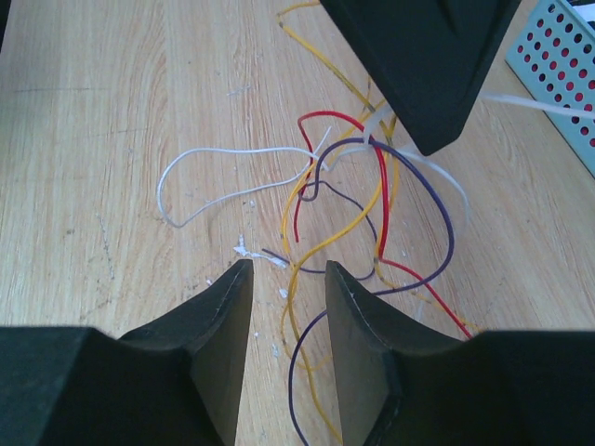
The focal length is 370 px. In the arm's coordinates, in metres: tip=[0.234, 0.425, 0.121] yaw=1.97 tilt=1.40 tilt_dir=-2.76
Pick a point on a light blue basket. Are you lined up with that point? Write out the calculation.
Light blue basket: pixel (550, 56)
Spot straight below the gripper: (271, 333)
Gap right in the picture ~ 0.274 m
Gap up in the picture ~ 0.278 m
Picture right, in the arm's axes = (cos(yaw), sin(yaw)) = (cos(1.97), sin(1.97)) = (-0.389, 0.921)
Picture up, in the arm's axes = (-sin(yaw), cos(yaw)) = (-0.921, -0.389)
Move = gap right * picture right + gap up * picture up = 0.274 * (-0.389, 0.921) + 0.278 * (-0.921, -0.389) = (-0.363, 0.144) m
New position = tip + move = (0.234, 0.425) + (-0.363, 0.144) = (-0.129, 0.569) m
Distance to move = sqrt((-0.363)**2 + 0.144**2) = 0.391 m
Lined up (within 0.02 m)? 0.391 >= 0.02, so no
